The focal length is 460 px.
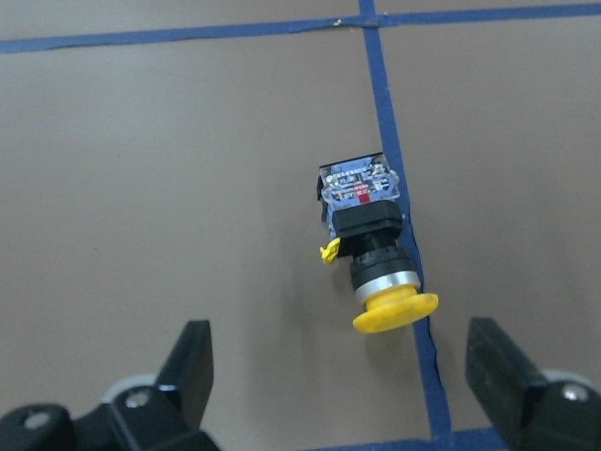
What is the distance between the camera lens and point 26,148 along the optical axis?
0.25 metres

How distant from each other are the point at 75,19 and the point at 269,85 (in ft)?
0.42

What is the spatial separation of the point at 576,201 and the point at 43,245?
10.92 inches

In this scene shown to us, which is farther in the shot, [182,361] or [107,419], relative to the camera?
[182,361]

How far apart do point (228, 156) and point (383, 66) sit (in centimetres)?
10.7

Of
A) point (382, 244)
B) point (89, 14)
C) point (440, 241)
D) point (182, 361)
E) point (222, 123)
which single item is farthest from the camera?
point (89, 14)

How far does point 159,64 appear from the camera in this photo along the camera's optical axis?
0.893 ft

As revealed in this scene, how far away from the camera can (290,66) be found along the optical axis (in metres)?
0.27

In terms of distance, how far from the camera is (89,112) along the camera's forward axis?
0.26 m

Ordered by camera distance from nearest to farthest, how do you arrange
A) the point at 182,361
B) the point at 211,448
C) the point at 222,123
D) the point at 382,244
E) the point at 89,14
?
the point at 211,448 < the point at 182,361 < the point at 382,244 < the point at 222,123 < the point at 89,14

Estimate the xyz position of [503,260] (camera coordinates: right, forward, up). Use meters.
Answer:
(0.103, 0.233, -0.018)

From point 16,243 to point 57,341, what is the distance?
5.6 cm

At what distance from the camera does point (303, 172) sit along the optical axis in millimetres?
249

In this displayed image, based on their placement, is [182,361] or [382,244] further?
[382,244]

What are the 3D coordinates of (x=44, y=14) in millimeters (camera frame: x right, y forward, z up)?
(-157, 284, 130)

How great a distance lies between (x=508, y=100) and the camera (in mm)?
267

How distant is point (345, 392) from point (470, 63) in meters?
0.20

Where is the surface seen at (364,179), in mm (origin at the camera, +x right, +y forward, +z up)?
(30, 216, 21)

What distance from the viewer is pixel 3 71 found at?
26.9cm

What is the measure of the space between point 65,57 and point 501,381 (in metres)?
0.28

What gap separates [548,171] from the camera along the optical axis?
0.824 ft

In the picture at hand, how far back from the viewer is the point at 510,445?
4.40 inches

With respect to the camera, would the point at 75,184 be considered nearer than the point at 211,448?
No
